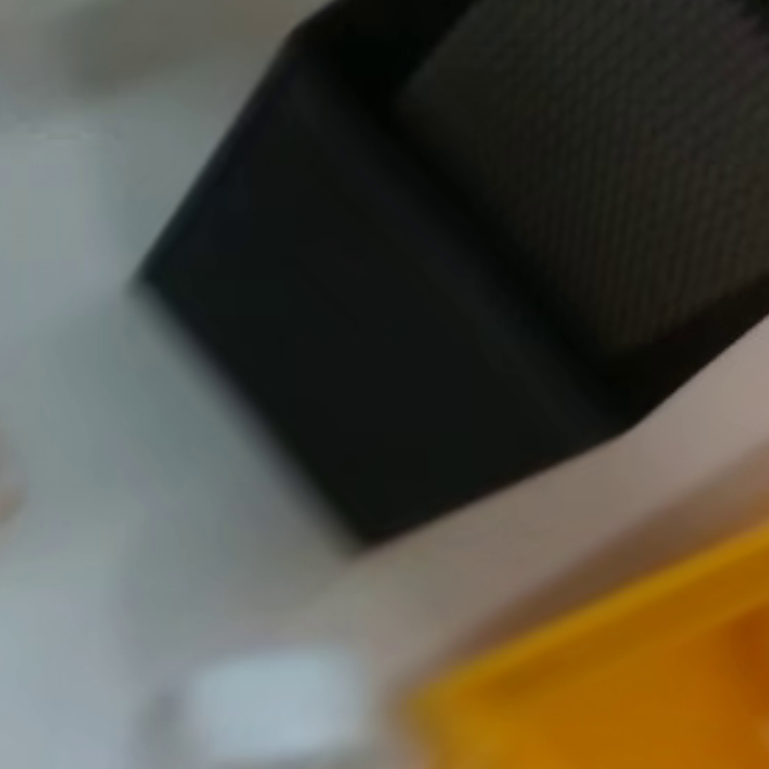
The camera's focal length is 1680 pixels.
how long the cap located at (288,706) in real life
3.8 centimeters
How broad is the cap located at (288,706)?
2.1 centimeters
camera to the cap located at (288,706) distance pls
32.4 centimeters
